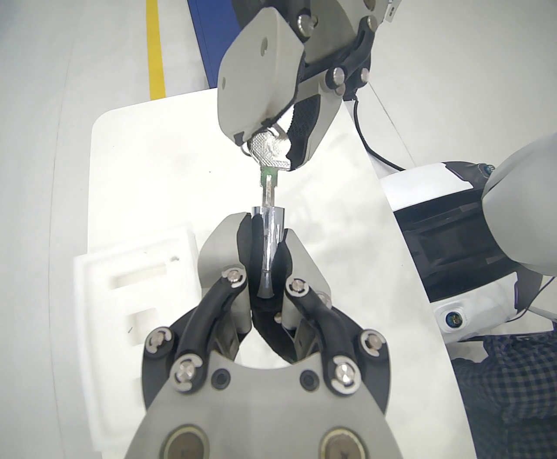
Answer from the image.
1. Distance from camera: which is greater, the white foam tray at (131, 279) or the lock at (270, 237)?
the white foam tray
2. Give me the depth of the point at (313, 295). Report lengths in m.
about 0.081 meters
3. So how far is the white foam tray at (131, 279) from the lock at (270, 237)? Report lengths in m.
about 0.339 meters
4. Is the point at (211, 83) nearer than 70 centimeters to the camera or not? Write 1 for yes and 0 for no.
0
